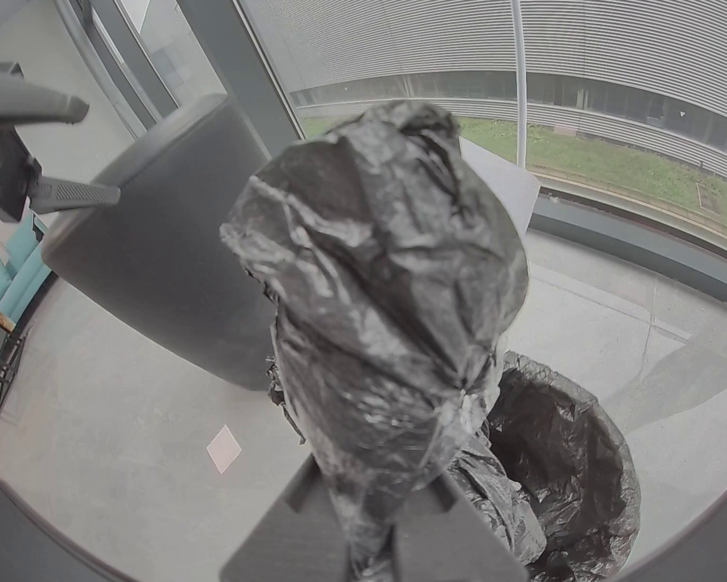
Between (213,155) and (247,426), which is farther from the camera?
(247,426)

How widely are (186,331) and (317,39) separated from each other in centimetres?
74.1

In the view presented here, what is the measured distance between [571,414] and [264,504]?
48.4 centimetres

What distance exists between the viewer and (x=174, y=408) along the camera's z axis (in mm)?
563

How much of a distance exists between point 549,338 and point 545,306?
62 mm

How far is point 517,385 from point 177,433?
0.691m

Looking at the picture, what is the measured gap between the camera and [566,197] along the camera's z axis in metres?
0.473

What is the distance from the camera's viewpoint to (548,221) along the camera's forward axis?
47.7 cm

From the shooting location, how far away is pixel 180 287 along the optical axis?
0.254 m

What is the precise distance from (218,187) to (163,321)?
0.560ft

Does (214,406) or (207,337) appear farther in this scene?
(214,406)

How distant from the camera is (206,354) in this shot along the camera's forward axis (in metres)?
0.342

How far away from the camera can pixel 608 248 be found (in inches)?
16.26

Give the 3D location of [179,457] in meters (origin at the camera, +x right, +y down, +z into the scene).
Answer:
(-0.406, 0.378, 0.486)

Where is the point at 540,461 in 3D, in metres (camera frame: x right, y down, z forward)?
(0.161, 0.159, 0.201)

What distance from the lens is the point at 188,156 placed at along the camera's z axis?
20.4 centimetres

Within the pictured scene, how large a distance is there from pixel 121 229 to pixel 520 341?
0.548 meters

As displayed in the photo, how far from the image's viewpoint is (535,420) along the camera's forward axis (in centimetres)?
20.2

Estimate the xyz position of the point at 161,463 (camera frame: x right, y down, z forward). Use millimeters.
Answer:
(-464, 411, 487)

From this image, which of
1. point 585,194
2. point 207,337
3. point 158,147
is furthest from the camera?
point 585,194

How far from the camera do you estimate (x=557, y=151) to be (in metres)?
0.431

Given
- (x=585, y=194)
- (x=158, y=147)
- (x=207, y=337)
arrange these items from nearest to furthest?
(x=158, y=147) < (x=207, y=337) < (x=585, y=194)

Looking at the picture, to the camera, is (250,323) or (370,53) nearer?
(250,323)
